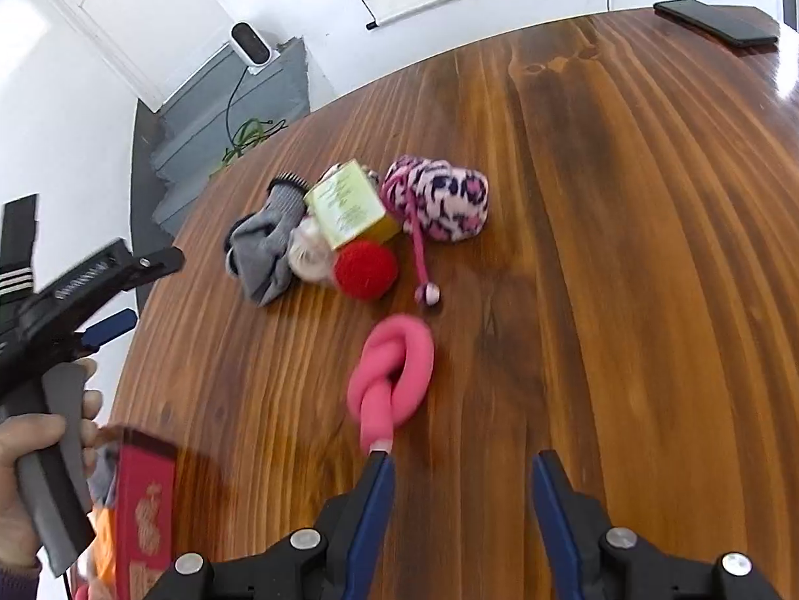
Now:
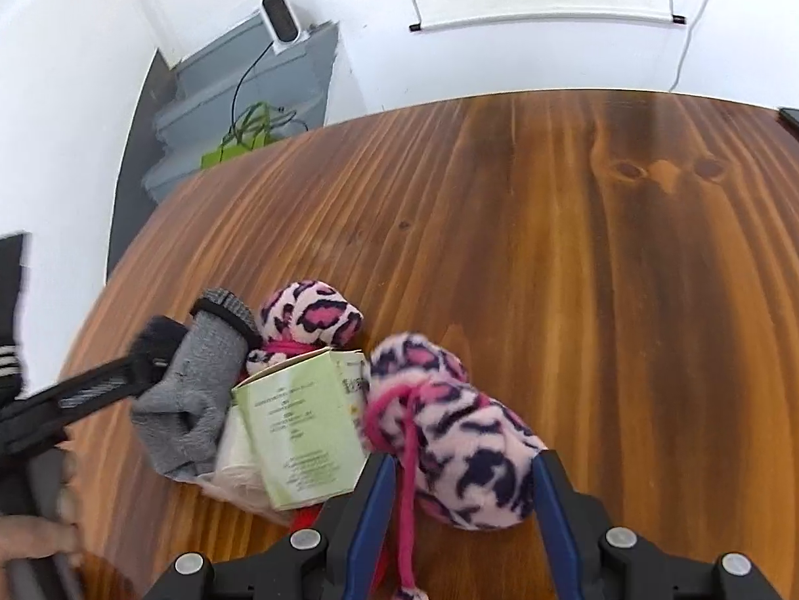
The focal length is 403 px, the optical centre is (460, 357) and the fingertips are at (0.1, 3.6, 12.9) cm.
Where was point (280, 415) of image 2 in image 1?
[333, 197]
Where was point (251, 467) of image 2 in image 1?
[316, 231]
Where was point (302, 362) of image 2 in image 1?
[341, 170]
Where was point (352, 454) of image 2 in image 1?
[375, 205]
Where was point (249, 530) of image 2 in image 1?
[319, 313]
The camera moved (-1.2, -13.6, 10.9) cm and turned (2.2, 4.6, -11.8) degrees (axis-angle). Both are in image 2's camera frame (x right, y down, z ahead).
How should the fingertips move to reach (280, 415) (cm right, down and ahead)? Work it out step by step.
Same point in image 1: (333, 197)
Lens distortion: too large to triangulate
Depth ≈ 13.6 cm
Right of the camera ≈ -6.6 cm
Down from the camera ≈ 2.1 cm
Offset = (right, down, depth) - fingertips = (-6.6, 2.1, 13.6) - (0.1, 3.6, 12.9) = (-6.7, -1.5, 0.7) cm
Between the fingers? no
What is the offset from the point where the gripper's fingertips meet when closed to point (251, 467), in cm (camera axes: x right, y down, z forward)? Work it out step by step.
Same point in image 1: (316, 231)
Lens distortion: too large to triangulate
Depth ≈ 14.6 cm
Right of the camera ≈ -8.7 cm
Down from the camera ≈ 4.5 cm
Offset = (right, down, depth) - fingertips = (-8.7, 4.5, 14.6) - (0.1, 3.6, 12.9) = (-8.8, 0.9, 1.7) cm
Between the fingers? no
